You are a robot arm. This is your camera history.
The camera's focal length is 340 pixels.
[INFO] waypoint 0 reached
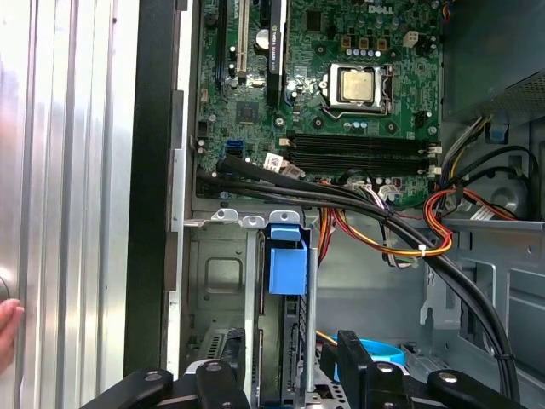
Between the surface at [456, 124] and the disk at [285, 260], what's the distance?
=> around 277 millimeters
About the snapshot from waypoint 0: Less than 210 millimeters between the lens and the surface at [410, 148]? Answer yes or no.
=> no
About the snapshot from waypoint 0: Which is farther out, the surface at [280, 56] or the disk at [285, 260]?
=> the surface at [280, 56]
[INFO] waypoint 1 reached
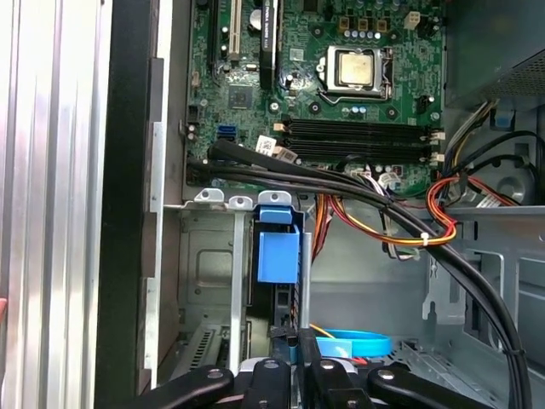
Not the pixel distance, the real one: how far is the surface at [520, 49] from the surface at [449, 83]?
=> around 93 millimeters
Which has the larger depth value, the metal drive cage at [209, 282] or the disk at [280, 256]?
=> the metal drive cage
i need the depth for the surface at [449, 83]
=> around 334 millimeters
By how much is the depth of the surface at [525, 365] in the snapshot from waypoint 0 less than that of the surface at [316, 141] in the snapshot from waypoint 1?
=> 88 millimeters
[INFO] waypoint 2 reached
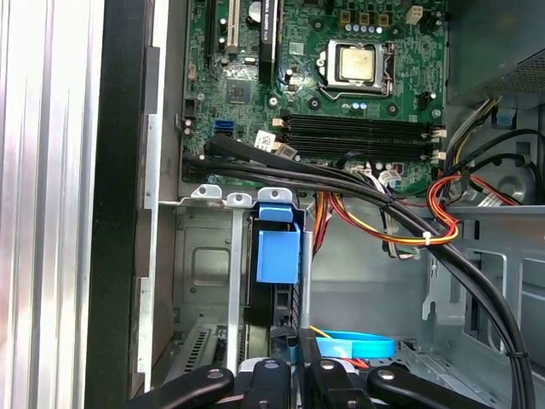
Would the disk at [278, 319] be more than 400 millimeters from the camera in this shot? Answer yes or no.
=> no
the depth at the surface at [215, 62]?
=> around 309 millimeters
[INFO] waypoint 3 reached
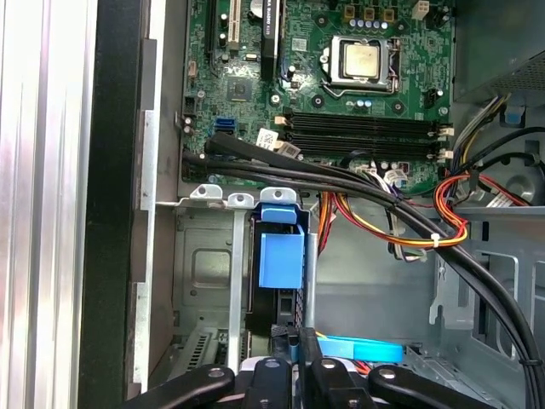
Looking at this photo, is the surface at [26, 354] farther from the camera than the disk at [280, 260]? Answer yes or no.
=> yes
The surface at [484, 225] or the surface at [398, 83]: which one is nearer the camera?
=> the surface at [484, 225]
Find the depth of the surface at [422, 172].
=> around 313 millimeters
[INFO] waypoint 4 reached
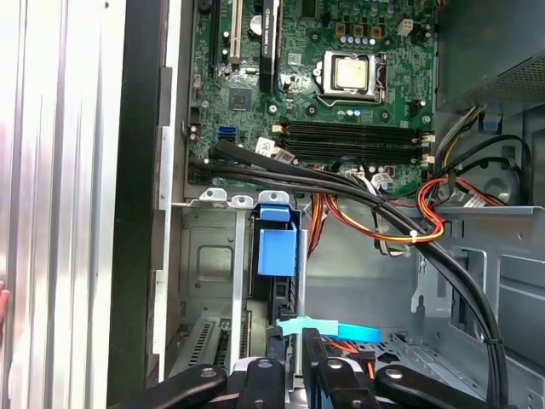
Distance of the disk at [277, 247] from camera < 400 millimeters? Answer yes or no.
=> yes
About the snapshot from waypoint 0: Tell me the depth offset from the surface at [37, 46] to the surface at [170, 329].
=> around -164 millimeters
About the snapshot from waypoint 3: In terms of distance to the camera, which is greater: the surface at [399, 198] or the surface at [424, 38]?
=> the surface at [424, 38]
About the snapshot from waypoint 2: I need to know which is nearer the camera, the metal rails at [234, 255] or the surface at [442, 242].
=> the metal rails at [234, 255]
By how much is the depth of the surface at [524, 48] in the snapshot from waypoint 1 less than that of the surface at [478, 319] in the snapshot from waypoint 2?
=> 84 millimeters
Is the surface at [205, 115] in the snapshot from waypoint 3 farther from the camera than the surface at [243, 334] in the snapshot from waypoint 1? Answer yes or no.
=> yes
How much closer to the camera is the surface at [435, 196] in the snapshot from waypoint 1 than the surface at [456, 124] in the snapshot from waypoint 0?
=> 49 millimeters
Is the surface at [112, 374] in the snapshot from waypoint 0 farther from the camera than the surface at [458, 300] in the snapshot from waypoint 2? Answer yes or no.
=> yes
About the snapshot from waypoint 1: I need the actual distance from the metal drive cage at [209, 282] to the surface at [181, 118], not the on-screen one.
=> around 156 millimeters
